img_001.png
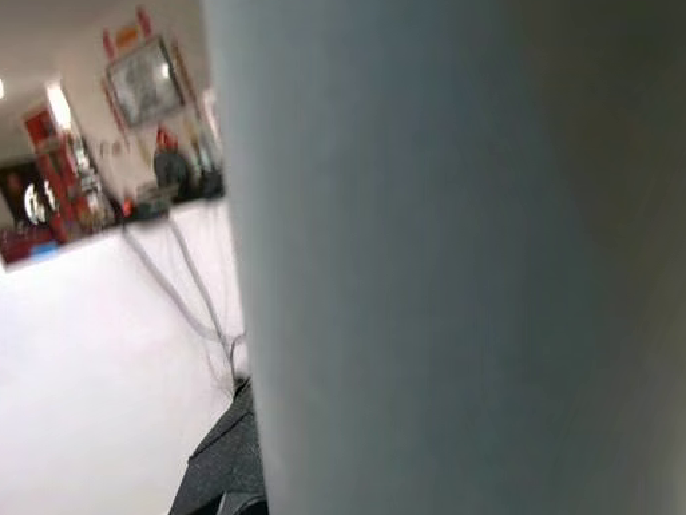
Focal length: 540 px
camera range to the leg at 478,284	0.05 m
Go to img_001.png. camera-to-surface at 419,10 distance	0.04 m
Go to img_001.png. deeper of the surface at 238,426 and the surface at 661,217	the surface at 238,426
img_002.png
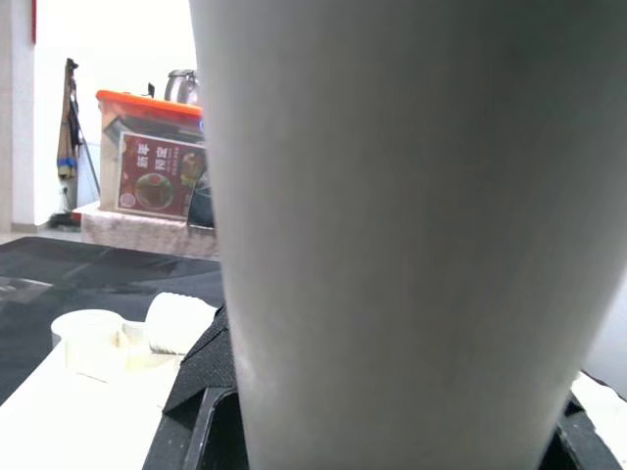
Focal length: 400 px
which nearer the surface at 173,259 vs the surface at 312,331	the surface at 312,331
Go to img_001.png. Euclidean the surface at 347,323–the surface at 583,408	0.02 m
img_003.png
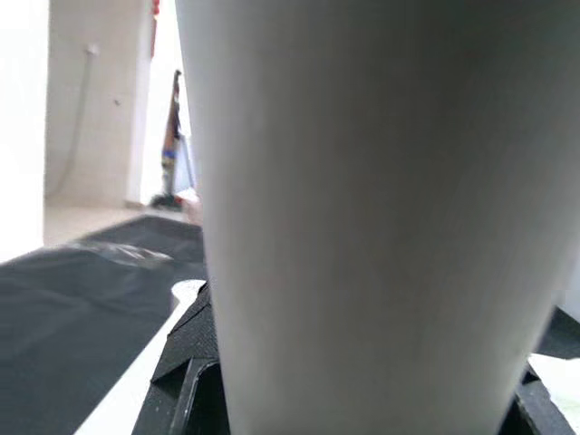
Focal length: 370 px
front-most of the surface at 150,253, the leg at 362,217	the leg at 362,217
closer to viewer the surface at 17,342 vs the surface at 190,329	the surface at 190,329
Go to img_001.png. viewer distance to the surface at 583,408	0.05 m
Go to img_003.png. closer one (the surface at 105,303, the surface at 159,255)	the surface at 105,303
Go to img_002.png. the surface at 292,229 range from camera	0.05 m
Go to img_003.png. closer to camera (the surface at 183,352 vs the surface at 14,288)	the surface at 183,352
